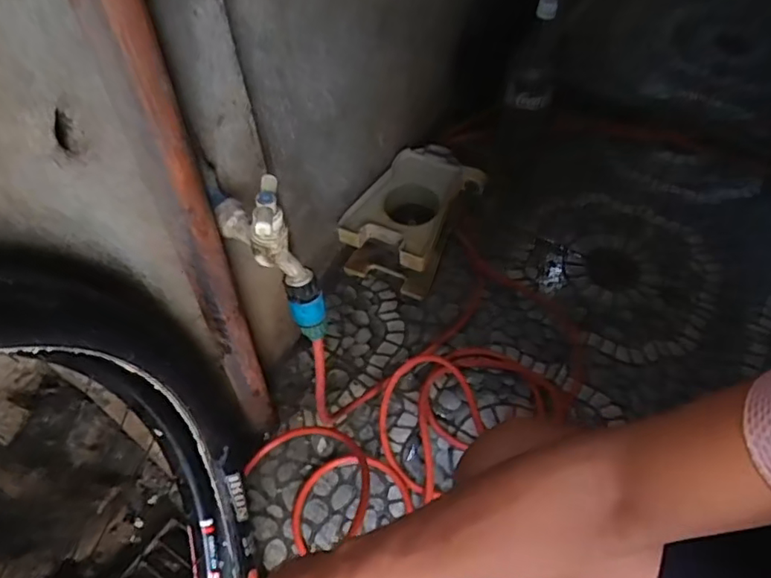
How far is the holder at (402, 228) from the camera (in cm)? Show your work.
Edges: (434, 144), (361, 277)
Physical size ~ 27.3 cm
Apparent size = sqrt((434 - 361)**2 + (277 - 144)**2) = 152 px
Focal length ~ 570 px
Distance = focal length * physical size / apparent size = 570 * 27.3 / 152 = 102.4 cm
